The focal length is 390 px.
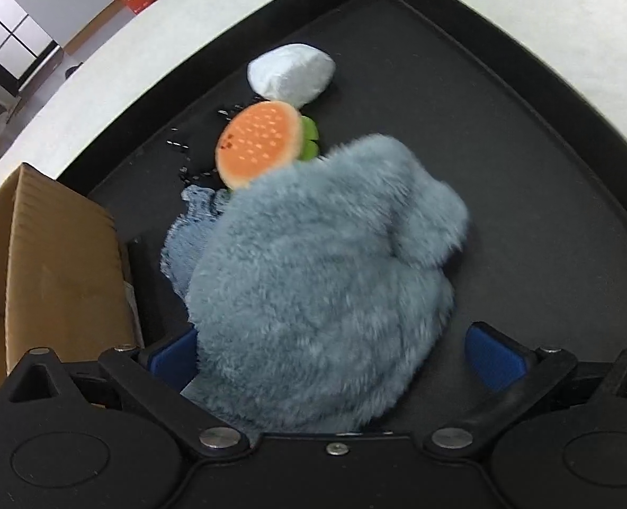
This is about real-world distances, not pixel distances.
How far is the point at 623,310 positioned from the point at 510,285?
0.170 ft

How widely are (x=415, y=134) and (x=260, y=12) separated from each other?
5.49 inches

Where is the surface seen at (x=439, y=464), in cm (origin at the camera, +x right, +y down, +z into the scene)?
(1.9, 3.2, 5.2)

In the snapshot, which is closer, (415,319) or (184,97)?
(415,319)

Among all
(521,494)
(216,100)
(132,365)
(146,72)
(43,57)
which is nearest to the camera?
(521,494)

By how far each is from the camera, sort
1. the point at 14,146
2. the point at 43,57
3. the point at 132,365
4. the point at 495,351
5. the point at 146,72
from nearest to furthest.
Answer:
1. the point at 132,365
2. the point at 495,351
3. the point at 146,72
4. the point at 14,146
5. the point at 43,57

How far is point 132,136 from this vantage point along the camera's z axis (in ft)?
0.851

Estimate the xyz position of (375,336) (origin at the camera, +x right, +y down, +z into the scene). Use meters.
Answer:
(0.021, 0.028, 0.133)

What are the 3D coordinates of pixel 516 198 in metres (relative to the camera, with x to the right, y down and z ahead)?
(0.090, -0.024, 0.158)

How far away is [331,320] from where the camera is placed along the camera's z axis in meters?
0.130

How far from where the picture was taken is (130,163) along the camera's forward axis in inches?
10.46

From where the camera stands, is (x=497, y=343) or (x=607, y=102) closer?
(x=497, y=343)

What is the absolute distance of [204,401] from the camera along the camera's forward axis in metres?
0.133

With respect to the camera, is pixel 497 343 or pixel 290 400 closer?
pixel 497 343

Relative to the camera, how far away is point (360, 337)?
132 mm

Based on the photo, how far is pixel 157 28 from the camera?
367mm

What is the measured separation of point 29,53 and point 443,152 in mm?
3342

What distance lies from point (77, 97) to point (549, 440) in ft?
1.695

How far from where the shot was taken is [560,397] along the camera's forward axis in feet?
0.241

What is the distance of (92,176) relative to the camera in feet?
0.881

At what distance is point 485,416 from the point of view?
0.062 metres

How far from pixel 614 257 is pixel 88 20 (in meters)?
2.813

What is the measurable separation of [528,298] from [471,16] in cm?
14.5
